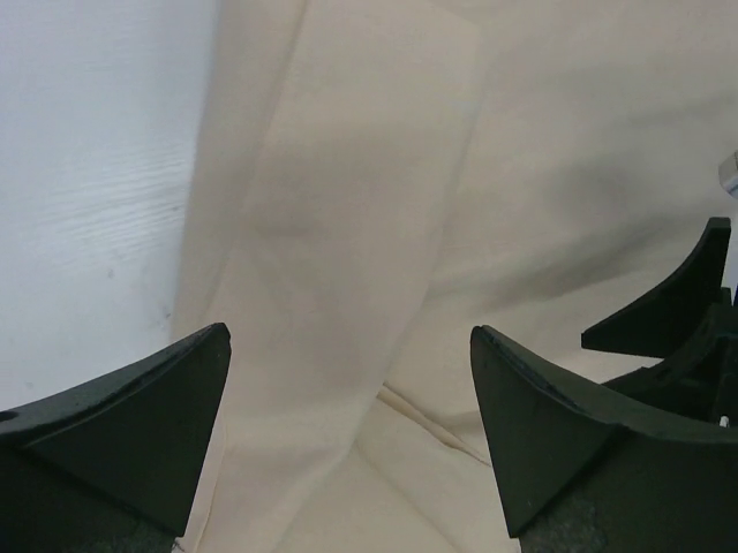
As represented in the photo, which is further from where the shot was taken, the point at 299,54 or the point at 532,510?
the point at 299,54

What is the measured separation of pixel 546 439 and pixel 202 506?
0.325 meters

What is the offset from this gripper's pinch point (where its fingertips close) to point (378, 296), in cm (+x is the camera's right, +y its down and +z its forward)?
(1.4, -0.5, 20.7)

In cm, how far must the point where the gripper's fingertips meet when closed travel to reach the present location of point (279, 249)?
19.1

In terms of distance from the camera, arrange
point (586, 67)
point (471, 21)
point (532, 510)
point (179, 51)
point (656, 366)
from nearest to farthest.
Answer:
point (532, 510) < point (656, 366) < point (179, 51) < point (471, 21) < point (586, 67)

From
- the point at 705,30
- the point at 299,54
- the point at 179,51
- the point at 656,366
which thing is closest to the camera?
the point at 656,366

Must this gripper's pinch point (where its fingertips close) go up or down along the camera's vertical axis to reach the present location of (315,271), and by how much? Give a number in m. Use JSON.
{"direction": "up", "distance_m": 0.025}

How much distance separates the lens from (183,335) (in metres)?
0.315

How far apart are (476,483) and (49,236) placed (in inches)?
15.40

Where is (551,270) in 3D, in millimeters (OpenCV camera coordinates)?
(166, -10, 405)

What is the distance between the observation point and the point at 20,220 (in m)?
0.274

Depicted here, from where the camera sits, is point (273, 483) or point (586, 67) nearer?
point (273, 483)

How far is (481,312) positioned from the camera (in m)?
0.388

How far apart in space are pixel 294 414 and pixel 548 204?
0.906 ft

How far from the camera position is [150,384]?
0.313ft

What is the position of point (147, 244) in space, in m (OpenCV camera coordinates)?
(-0.145, -0.024, 0.299)

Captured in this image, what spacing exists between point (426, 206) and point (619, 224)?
201mm

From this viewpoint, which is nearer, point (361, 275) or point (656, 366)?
point (656, 366)

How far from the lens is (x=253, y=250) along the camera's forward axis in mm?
321

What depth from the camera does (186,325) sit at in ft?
1.032

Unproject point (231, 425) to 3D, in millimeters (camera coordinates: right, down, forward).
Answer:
(-100, 107, 335)

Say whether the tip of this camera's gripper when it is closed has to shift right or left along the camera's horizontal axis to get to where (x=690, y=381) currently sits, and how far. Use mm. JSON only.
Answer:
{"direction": "right", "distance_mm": 162}

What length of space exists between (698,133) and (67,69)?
1.739ft

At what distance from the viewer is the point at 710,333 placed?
203 mm

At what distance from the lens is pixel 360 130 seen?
33.2cm

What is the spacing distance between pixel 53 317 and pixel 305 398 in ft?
0.586

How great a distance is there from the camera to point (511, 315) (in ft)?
1.307
